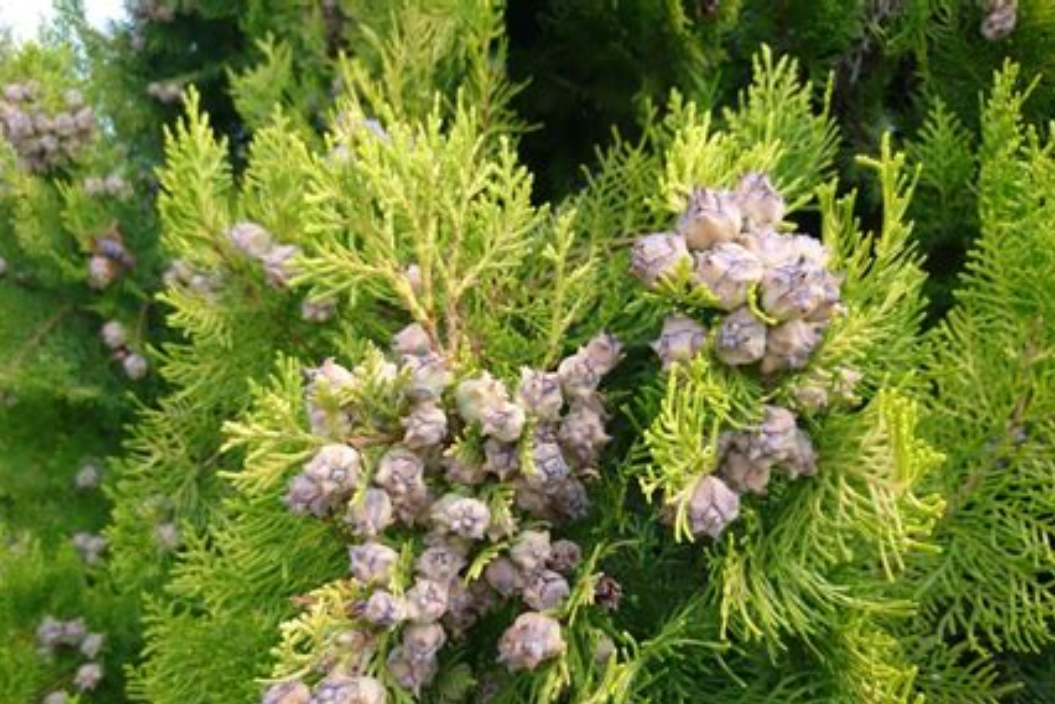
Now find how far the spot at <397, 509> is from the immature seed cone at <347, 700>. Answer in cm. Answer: 4.9 cm
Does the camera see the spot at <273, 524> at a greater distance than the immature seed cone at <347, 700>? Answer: Yes
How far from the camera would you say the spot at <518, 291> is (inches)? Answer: 19.2 in
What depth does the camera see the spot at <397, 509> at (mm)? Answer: 406 mm
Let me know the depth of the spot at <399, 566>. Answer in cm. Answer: 40.0 cm
